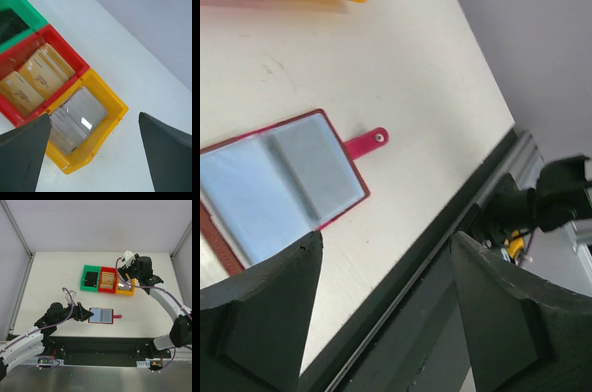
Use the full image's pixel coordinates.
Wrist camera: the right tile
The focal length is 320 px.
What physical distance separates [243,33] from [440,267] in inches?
12.82

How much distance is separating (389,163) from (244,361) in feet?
1.057

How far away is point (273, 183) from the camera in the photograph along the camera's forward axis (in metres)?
0.264

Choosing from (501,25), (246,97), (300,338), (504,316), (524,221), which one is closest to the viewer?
(504,316)

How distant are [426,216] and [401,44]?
253 millimetres

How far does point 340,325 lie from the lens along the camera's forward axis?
0.285m

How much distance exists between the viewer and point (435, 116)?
0.481 metres

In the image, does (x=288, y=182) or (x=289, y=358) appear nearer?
(x=289, y=358)

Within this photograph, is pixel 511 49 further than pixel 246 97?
Yes

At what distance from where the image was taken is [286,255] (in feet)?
0.358

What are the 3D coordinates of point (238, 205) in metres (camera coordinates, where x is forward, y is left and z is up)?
(0.242, 0.121, -0.008)

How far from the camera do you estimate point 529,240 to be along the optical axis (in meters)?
0.591

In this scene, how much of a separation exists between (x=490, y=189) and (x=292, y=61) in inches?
14.11

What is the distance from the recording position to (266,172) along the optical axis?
10.33 inches

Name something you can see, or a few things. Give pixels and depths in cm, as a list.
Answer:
- card holder (273, 184): 26.4 cm

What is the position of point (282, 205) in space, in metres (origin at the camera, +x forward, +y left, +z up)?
(0.265, 0.095, -0.009)

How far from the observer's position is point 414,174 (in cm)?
41.1

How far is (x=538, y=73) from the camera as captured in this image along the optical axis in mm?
679
